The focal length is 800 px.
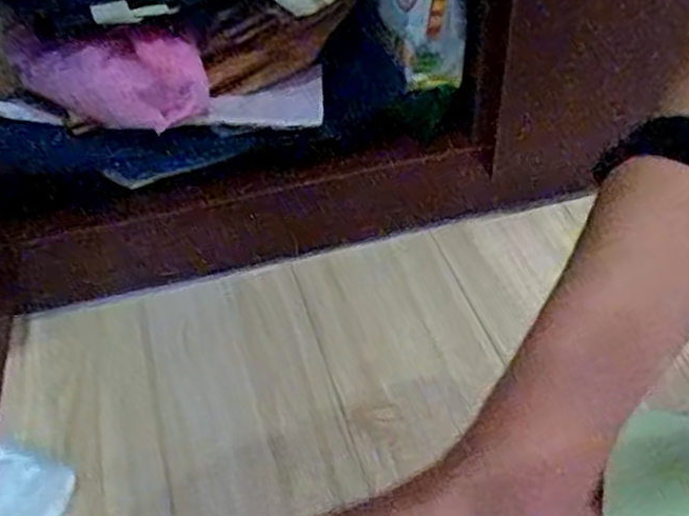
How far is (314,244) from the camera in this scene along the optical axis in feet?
2.194

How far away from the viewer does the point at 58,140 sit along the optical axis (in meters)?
0.562

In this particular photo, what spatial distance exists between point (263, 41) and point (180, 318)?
228 millimetres

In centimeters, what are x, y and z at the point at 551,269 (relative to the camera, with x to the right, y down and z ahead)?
(17.5, 0.9, 67.8)

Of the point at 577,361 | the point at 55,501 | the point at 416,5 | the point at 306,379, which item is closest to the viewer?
the point at 577,361

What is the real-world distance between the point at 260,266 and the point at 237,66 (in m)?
0.161

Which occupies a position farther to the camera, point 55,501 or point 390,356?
point 390,356

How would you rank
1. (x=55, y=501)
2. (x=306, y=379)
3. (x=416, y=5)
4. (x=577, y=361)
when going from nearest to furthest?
(x=577, y=361)
(x=55, y=501)
(x=416, y=5)
(x=306, y=379)

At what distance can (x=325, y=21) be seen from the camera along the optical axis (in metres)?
0.601

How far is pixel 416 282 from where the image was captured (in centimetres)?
67.1

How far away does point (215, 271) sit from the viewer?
2.130ft

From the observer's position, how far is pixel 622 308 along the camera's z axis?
0.268 metres

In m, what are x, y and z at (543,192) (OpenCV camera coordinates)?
(0.172, -0.057, 0.692)

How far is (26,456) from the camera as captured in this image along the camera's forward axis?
0.493m

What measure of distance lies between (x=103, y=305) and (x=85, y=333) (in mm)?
25

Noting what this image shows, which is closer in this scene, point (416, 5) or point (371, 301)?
point (416, 5)

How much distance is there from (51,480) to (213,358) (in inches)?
6.72

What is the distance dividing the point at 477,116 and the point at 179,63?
232mm

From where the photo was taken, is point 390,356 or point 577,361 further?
point 390,356

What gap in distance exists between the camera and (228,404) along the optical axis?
0.607m

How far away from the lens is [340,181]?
63.2 cm

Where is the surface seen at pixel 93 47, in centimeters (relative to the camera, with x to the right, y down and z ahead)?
(-16.7, -14.0, 52.8)

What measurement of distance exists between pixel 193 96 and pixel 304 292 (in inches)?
7.28
